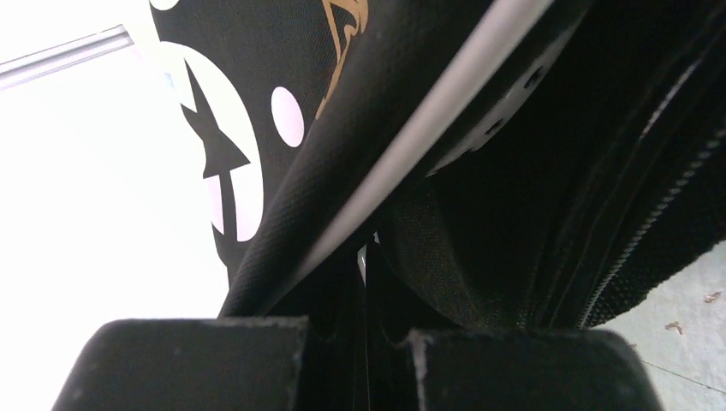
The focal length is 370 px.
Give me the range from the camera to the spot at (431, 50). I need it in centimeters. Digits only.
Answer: 5.4
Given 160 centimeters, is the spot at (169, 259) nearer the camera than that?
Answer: Yes
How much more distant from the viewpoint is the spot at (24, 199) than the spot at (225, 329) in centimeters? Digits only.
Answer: 59.6
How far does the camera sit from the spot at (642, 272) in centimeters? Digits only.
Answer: 8.6
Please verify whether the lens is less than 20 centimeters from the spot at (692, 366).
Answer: Yes
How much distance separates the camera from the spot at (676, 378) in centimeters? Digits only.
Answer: 9.8
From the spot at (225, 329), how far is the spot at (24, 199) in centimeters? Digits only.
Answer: 83.0
